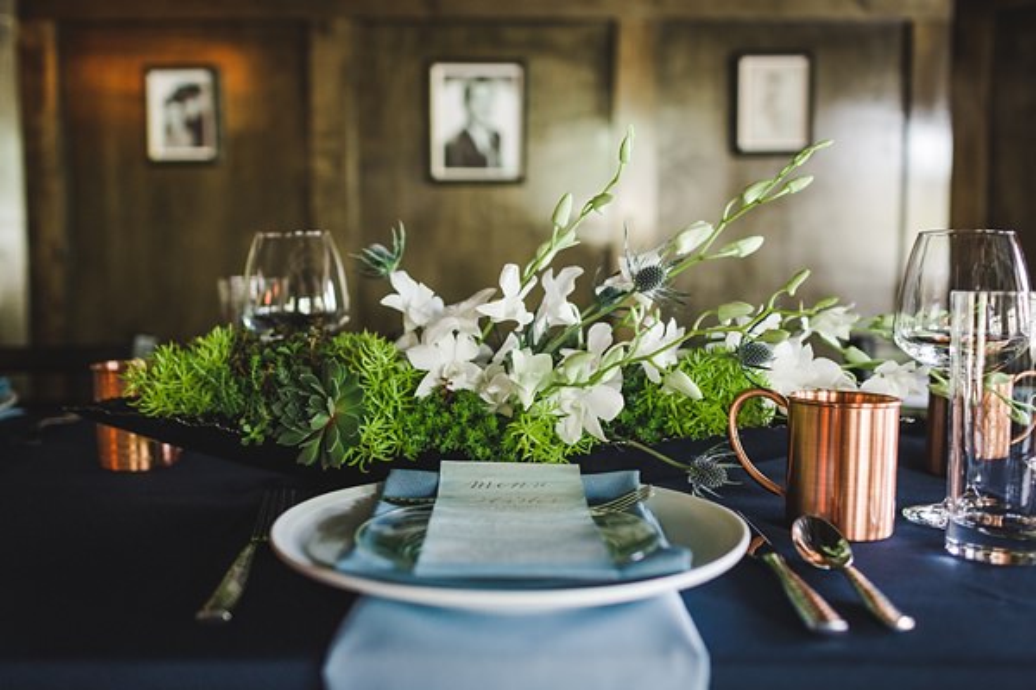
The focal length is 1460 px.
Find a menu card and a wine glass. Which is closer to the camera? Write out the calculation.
Menu card: at (511, 523), depth ≈ 83.7 cm
Wine glass: at (934, 313), depth ≈ 102.1 cm
Compare the depths: 83.7 < 102.1
Answer: menu card
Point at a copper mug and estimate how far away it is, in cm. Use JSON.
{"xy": [834, 457], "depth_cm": 93.1}
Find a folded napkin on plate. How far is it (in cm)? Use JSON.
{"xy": [534, 577], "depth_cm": 75.9}
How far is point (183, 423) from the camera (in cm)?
102.5
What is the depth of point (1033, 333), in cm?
96.5
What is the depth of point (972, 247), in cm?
100.5
